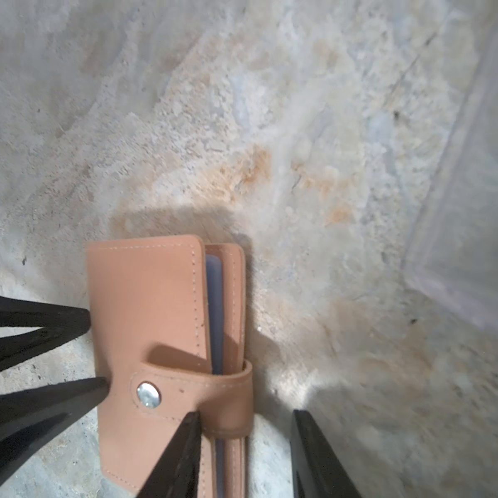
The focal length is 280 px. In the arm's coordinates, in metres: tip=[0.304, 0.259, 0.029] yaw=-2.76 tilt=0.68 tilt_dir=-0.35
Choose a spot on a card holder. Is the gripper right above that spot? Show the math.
Card holder: pixel (147, 275)
Spot straight below the gripper: (245, 425)
Error right in the image ~ -0.041 m
Error up in the image ~ 0.048 m
Image right, in the arm's axes = (cos(yaw), sin(yaw)) = (cos(-2.76), sin(-2.76)) = (-0.928, -0.372)
Image up, in the arm's axes = (-sin(yaw), cos(yaw)) = (0.372, -0.928)
Move = error right * image right + error up * image up = -0.041 * (-0.928, -0.372) + 0.048 * (0.372, -0.928) = (0.056, -0.029) m
Goal = tip + move = (0.304, 0.259) + (0.056, -0.029) = (0.360, 0.230) m
Length of the move = sqrt(0.056**2 + (-0.029)**2) = 0.063 m
Lined up (within 0.02 m)? 0.063 >= 0.02, so no
